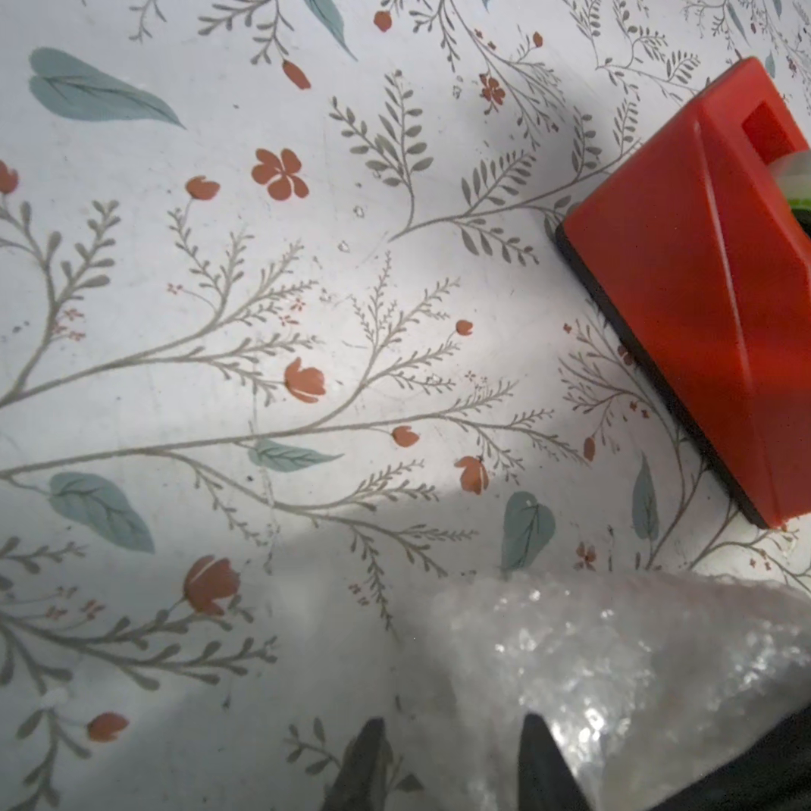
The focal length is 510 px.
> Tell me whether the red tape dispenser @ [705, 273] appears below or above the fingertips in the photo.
The red tape dispenser @ [705, 273] appears above the fingertips in the photo.
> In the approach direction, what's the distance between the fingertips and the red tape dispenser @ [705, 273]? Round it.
The red tape dispenser is 12cm ahead.
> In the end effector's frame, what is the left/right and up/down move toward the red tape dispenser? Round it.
9cm to the right and 6cm up to line up with the red tape dispenser.
